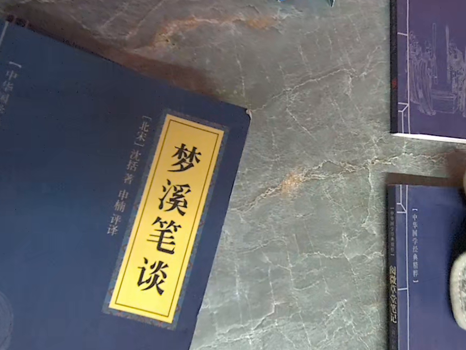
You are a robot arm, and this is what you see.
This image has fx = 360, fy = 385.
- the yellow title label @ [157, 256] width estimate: 3.0 cm
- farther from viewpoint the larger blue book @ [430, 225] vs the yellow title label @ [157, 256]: The larger blue book
